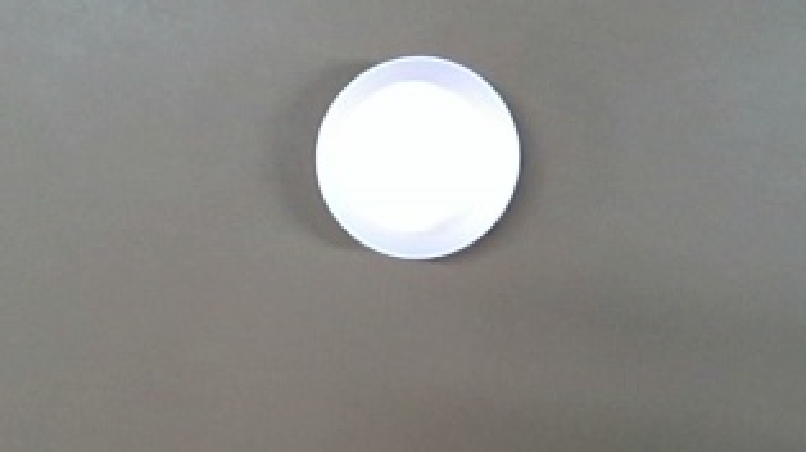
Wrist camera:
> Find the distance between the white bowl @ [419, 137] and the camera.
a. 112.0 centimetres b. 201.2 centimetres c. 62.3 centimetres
c
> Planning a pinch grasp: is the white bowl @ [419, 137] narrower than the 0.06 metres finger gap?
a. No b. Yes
a
